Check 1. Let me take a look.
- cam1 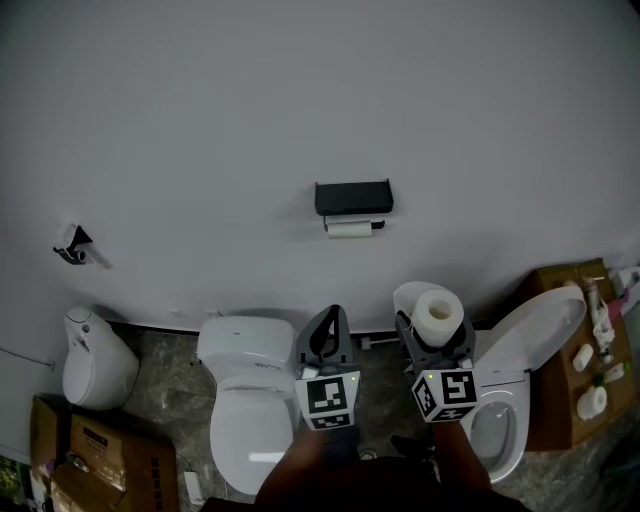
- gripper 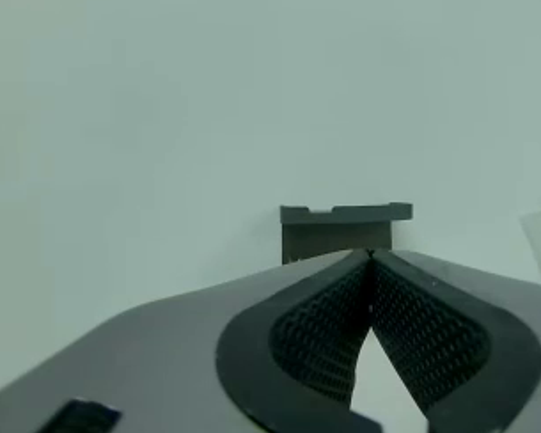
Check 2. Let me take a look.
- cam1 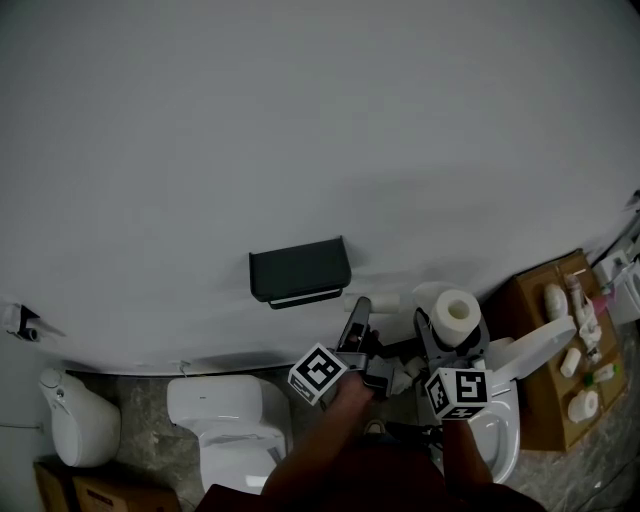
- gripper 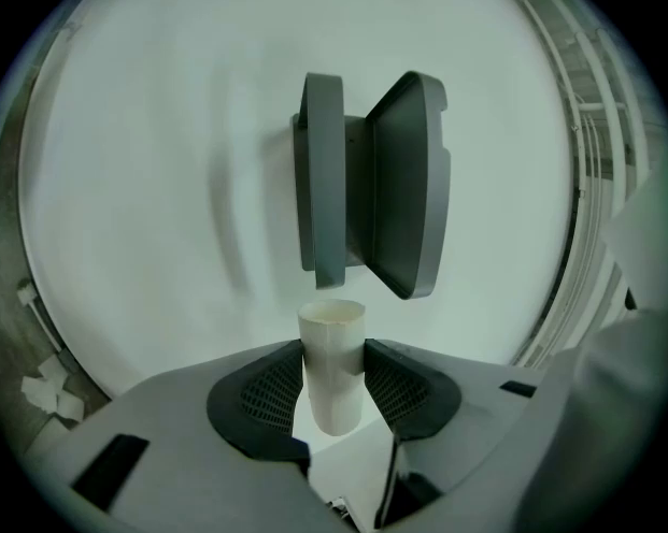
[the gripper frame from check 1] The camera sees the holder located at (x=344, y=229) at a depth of 16.1 inches.
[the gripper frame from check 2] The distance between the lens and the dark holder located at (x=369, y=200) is 6.4 inches.
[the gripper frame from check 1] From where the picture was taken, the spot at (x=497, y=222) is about 15.5 inches away.
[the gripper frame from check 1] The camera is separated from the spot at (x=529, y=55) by 14.7 inches.
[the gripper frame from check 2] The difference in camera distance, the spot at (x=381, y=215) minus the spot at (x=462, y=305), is -4.7 inches.
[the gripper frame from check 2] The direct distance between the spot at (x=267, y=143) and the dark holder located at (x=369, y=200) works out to 4.7 inches.
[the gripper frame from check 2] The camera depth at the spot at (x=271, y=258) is 6.9 inches.
